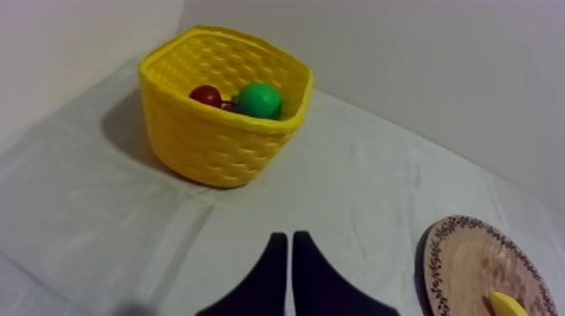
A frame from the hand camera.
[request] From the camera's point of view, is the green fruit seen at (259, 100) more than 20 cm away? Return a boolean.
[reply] True
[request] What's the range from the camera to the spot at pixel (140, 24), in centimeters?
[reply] 49.9 cm.
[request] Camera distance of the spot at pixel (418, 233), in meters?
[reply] 0.415 m.
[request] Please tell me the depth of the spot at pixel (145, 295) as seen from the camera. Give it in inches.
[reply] 9.6 in.
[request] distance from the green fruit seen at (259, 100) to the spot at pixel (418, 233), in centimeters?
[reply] 28.3 cm.
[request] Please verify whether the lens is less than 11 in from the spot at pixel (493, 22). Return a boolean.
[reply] False
